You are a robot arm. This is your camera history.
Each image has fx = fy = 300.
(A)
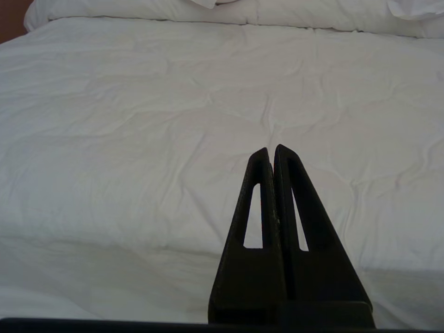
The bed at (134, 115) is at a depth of 62.0 cm.
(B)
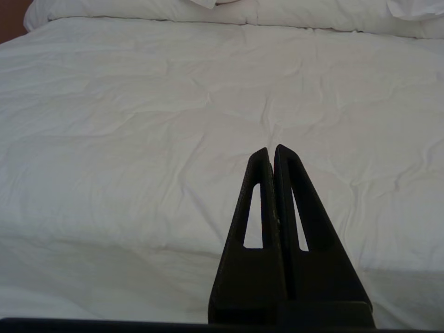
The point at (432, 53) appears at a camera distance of 93.5 cm.
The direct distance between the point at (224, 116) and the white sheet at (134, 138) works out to 18.2 cm.
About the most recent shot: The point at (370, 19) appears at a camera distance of 104.7 cm.
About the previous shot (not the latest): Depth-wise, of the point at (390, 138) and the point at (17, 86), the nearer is the point at (390, 138).
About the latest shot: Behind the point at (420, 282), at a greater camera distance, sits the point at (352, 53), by 54.5 cm.
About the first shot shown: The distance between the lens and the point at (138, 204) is 44.9 cm.
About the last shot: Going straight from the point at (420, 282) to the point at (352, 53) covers 77.0 cm.
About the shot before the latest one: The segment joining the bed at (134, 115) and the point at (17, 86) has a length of 29.5 cm.
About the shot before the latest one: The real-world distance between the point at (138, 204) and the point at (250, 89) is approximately 40.8 cm.
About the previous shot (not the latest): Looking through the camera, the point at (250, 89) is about 71.9 cm away.
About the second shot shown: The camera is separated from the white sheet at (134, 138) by 55.9 cm.
